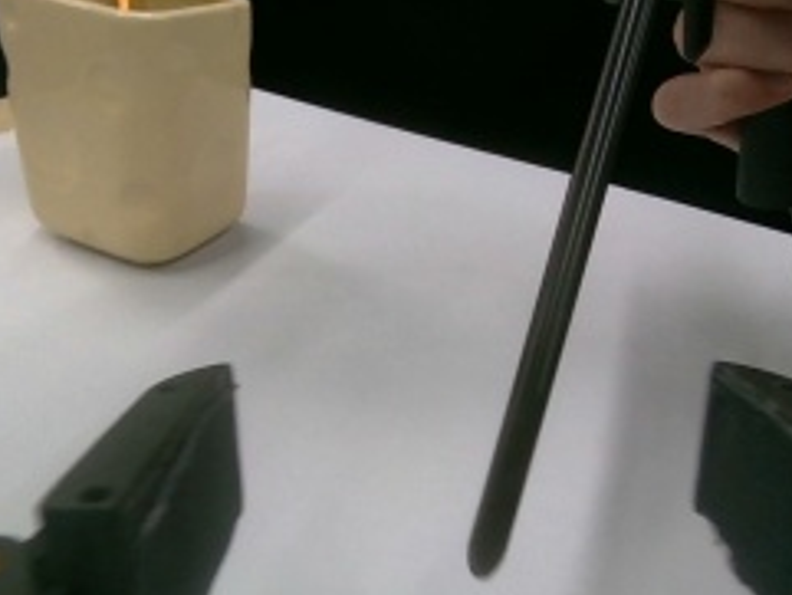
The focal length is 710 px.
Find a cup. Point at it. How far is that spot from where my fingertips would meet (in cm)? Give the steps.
Where the fingertips would meet: pixel (467, 406), depth ≈ 11.2 cm
Cup: pixel (126, 77), depth ≈ 27.3 cm
Forward = object depth − fingertip depth = 27.3 − 11.2 = 16.1 cm
Right of the fingertips ≈ -11.6 cm
Down from the fingertips ≈ -11.7 cm
Total distance = √(forward² + right² + down²) = √(16.1² + (-11.6)² + (-11.7)²) = 23.0 cm
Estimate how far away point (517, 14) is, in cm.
75.6
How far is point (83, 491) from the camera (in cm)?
6.6
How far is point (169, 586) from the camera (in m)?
0.072
